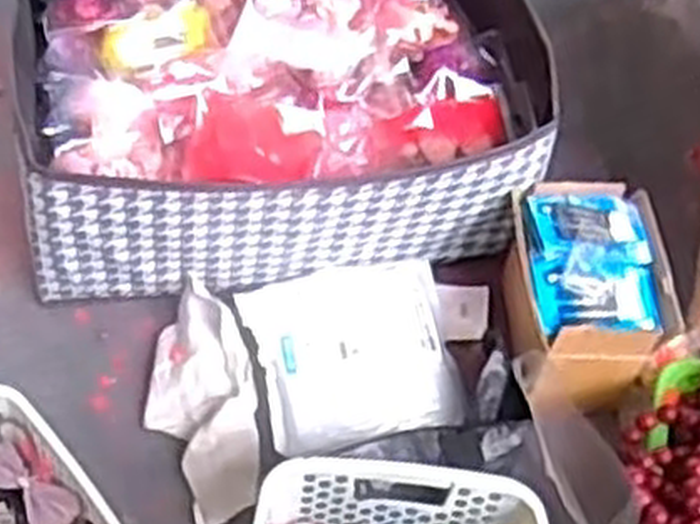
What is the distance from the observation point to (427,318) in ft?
3.160

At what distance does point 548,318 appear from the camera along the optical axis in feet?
2.822

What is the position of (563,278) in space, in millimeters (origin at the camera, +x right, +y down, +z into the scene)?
(159, 12, 876)

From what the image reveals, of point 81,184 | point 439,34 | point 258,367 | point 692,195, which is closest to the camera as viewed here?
point 81,184

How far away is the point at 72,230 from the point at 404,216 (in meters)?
0.254

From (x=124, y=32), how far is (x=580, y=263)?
0.412 m

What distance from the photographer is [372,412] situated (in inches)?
35.43

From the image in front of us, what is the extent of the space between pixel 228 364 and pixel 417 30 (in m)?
0.341

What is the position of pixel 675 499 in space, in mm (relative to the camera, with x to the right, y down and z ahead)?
(216, 157, 791)

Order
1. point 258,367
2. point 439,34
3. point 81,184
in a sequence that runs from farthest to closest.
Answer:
point 439,34 > point 258,367 > point 81,184

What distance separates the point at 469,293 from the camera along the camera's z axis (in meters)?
1.003

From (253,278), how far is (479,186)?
20.3cm

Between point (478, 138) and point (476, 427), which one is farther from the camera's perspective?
point (478, 138)

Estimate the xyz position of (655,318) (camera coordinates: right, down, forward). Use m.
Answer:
(0.227, 0.042, 0.881)

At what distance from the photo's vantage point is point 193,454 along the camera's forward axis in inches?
34.64

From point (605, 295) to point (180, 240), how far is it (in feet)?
1.055

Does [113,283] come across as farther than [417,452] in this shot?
Yes

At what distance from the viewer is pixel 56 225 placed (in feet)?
2.801

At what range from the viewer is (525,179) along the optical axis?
0.919 meters

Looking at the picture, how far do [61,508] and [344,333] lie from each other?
10.24 inches

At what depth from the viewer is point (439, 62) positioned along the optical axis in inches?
39.12

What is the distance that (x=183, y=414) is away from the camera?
90.6cm

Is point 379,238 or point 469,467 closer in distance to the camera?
point 469,467
